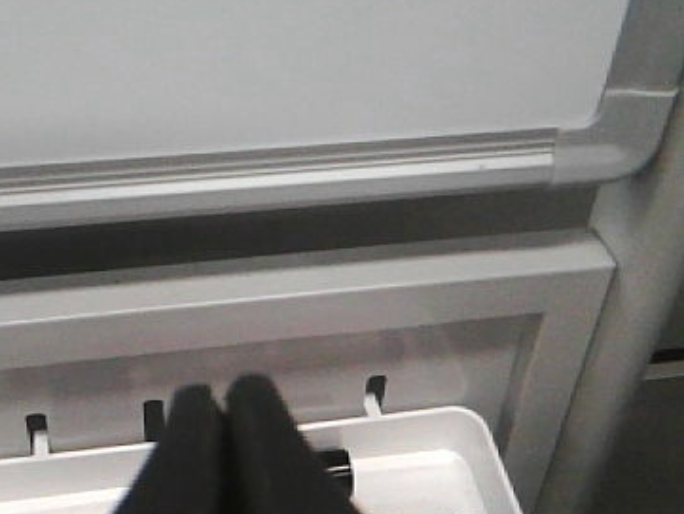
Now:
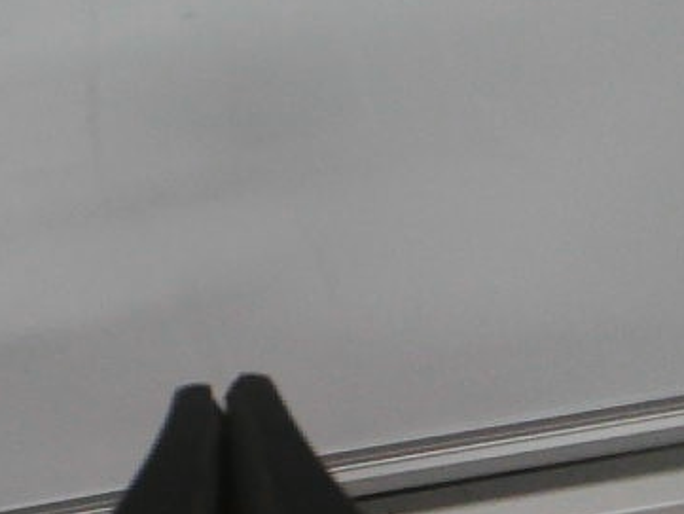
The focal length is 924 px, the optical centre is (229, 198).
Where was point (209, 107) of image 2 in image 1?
out of view
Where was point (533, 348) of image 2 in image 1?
[275, 53]
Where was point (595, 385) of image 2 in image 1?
[335, 118]
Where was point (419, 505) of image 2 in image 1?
[145, 276]
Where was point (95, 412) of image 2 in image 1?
out of view
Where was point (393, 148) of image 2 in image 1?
out of view
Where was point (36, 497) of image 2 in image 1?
out of view
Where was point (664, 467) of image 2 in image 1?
[396, 257]
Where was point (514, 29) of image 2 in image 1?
out of view
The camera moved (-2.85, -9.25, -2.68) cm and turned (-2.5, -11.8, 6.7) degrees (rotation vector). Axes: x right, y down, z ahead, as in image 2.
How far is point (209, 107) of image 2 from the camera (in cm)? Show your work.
In image 1: out of view, so can't triangulate
Depth by eye ≈ 20.2 cm
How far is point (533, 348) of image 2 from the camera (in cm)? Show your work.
In image 1: (275, 53)
Lens distortion: small
Corrected for the turn = (275, 53) rotated by (2.5, 11.8, -6.7) degrees = (451, -10)
Parallax in y = -10 - 348 = -358 px
Pixels from centre = -10 - 198 = -208 px
Depth = (focal length · move down - pixels from centre · move ahead) / parallax = (924 · (-9.25) - (-208) · (-2.68)) / (-358) = (-8547 - 557.44) / (-358) = -9104.44 / (-358) = 25.4 cm
